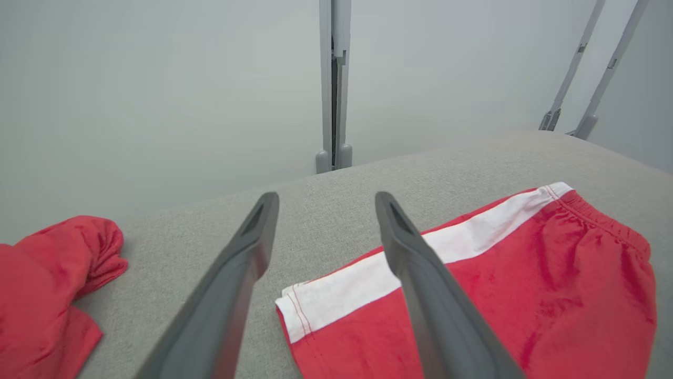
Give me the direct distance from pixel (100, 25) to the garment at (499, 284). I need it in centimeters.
Close to 70.6 centimeters.
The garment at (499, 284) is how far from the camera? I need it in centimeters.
I'd estimate 22.2 centimeters.
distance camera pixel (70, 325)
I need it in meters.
Its depth is about 0.196 meters.
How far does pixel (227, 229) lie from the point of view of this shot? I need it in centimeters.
About 32.0 centimeters.
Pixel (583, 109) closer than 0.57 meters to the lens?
Nope.
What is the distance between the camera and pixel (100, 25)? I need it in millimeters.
It's roughly 435 millimeters from the lens.
